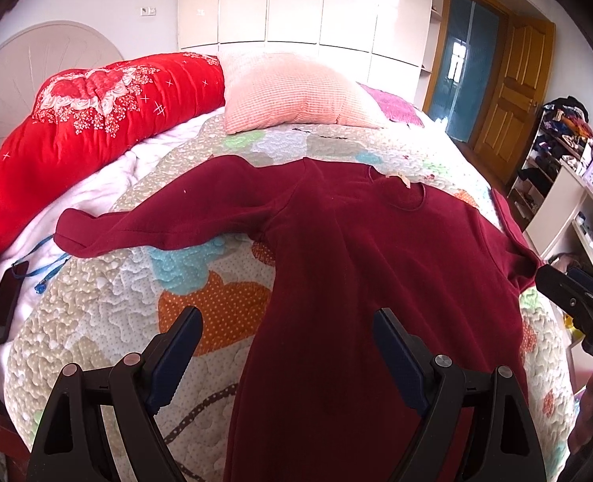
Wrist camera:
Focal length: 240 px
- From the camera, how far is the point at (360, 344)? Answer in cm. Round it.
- Roughly 18 centimetres from the viewpoint.
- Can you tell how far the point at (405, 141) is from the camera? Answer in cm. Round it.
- Approximately 55 centimetres.
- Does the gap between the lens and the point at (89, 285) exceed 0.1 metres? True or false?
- true
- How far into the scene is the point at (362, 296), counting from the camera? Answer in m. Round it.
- It's 0.21 metres away.
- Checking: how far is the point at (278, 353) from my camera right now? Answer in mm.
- Maybe 162 millimetres.
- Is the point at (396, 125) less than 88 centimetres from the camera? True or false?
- true
